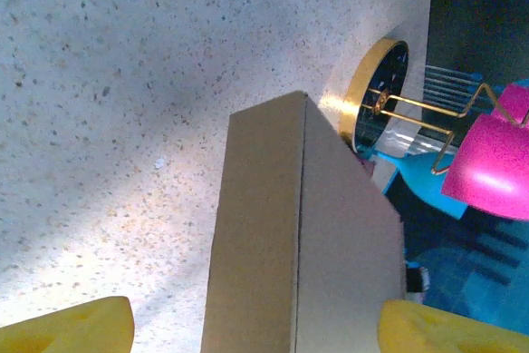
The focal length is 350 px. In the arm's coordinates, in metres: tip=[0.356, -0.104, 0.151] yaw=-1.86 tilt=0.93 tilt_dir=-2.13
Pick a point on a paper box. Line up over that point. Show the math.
Paper box: at (300, 269)
Where the gripper would land: (18, 143)
Offset right in the image ≈ 0.036 m
Offset up in the image ≈ -0.023 m
Image right, in the arm's axes = (cos(yaw), sin(yaw)) = (cos(-1.86), sin(-1.86)) = (-0.285, -0.958)
Image up, in the arm's axes = (-sin(yaw), cos(yaw)) = (0.958, -0.285)
Move = offset right × image right + offset up × image up = 0.036 × (-0.285, -0.958) + (-0.023) × (0.958, -0.285) = (-0.032, -0.028) m
New position = tip + move = (0.356, -0.104) + (-0.032, -0.028) = (0.324, -0.132) m
Distance to move = √((-0.032)² + (-0.028)²) = 0.043 m
Already lined up (within 0.02 m)? 0.043 ≥ 0.02, so no
